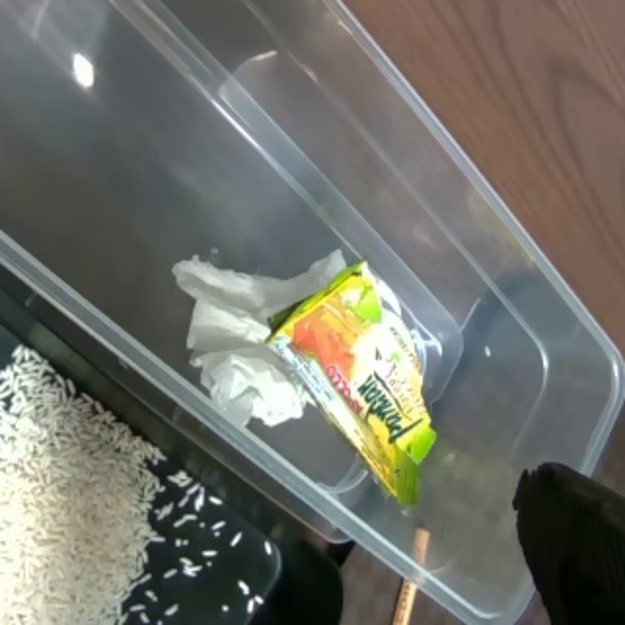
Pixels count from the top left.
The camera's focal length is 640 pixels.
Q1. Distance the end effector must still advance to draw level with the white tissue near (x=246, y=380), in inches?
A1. Projected onto the approach axis, the distance from the fingertips to the white tissue near (x=246, y=380) comes to 5.7 in.

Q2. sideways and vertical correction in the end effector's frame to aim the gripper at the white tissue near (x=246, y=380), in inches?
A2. The sideways and vertical offset from the gripper's axis to the white tissue near (x=246, y=380) is 0.3 in right and 3.2 in down.

